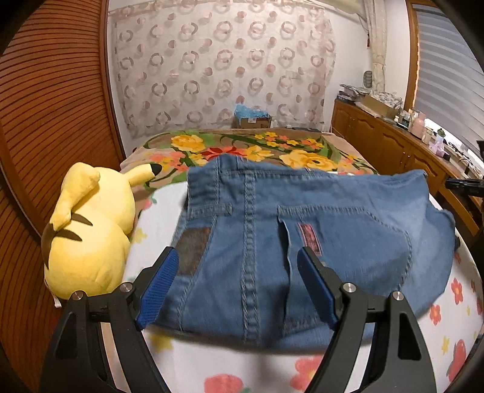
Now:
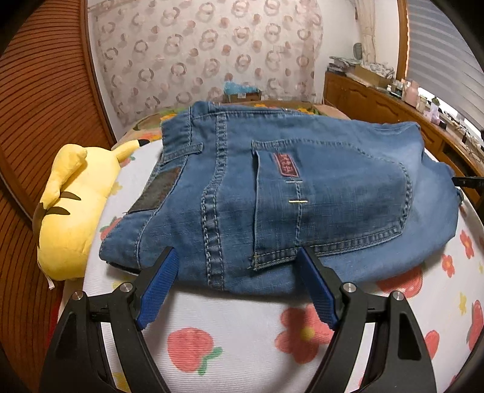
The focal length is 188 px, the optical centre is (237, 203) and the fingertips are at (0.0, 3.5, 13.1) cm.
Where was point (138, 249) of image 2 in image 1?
[181, 317]
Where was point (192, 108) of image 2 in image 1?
[220, 160]
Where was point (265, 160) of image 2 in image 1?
[293, 234]
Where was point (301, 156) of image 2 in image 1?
[322, 228]
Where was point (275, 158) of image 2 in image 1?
[301, 232]
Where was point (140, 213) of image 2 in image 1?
[177, 279]
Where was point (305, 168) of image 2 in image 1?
[327, 244]
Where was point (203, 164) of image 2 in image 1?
[232, 228]
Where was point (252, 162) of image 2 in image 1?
[278, 229]
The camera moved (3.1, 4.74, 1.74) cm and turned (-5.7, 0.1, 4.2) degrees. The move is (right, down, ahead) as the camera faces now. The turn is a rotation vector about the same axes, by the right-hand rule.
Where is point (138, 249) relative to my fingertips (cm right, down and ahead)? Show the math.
In image 1: (181, 317)
Lens distortion: too large to triangulate
Depth by eye ≈ 11.8 cm
Right of the camera ≈ -7.0 cm
Down from the camera ≈ 3.2 cm
From the fingertips = (right, down, depth) - fingertips = (-7.0, 3.2, 11.8) - (0.0, 3.5, 13.1) = (-7.0, -0.3, -1.3) cm
Would the fingertips close on that exact spot? no
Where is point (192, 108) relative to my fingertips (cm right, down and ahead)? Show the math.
In image 1: (220, 160)
Lens distortion: too large to triangulate
Depth by eye ≈ 21.7 cm
Right of the camera ≈ -5.7 cm
Down from the camera ≈ -12.4 cm
From the fingertips = (right, down, depth) - fingertips = (-5.7, -12.4, 21.7) - (0.0, 3.5, 13.1) = (-5.7, -15.9, 8.6) cm
Would the fingertips close on that exact spot? no
